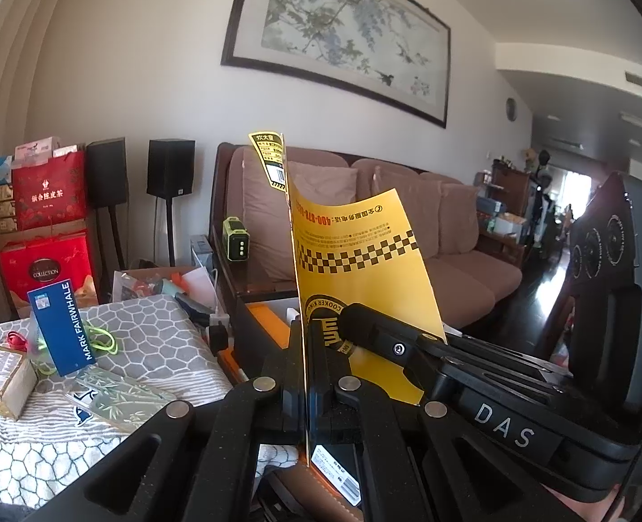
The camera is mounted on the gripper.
Prompt: Does the long brown sofa near [450, 222] lie farther from the camera than the framed ink painting near [339, 41]?
Response: Yep

Prompt: Please tell me the depth of the grey patterned cloth near [137, 351] as seen from the camera. (Unit: meters) No need to be exact. Number only.
Response: 0.34

Prompt: Estimate how far from the lens the surface at [333, 420] is. (Unit: meters) No need to be exact. Number only.
Response: 0.07

Prompt: Tell me: the surface at [318, 265] or the surface at [160, 227], which is nearer the camera?
Response: surface at [318, 265]

